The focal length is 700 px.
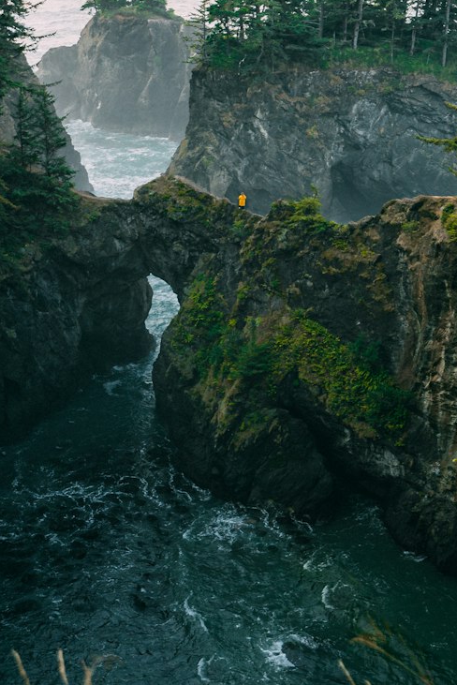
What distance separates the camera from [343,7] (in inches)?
2424

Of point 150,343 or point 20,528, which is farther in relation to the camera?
point 150,343

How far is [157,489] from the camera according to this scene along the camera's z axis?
33289 millimetres

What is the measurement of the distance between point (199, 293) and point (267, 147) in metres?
30.7

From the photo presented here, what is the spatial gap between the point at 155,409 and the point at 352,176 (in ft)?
125

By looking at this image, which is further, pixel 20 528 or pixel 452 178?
pixel 452 178

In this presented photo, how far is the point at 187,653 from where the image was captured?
24.8 m

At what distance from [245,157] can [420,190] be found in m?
16.8

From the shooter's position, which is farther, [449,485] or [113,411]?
[113,411]

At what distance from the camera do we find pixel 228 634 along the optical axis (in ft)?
83.5

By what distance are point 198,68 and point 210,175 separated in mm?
9298

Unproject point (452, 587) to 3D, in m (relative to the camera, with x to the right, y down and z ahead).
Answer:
(8.43, 9.16, 26.66)

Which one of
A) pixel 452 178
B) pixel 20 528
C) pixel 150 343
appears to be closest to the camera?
pixel 20 528

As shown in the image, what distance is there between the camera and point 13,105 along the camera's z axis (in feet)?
162

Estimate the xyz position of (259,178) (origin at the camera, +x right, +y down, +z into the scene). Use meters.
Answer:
(2.91, -15.17, 64.46)

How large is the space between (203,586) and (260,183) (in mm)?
44529

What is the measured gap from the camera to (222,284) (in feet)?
119

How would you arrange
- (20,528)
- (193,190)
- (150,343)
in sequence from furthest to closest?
(150,343) → (193,190) → (20,528)

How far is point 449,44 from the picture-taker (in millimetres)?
61243

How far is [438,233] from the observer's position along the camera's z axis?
26.3 meters

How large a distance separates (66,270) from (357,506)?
19.5 m

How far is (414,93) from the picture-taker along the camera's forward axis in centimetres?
6111

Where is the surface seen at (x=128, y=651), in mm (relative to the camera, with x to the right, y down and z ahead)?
(-3450, 10700, 24876)
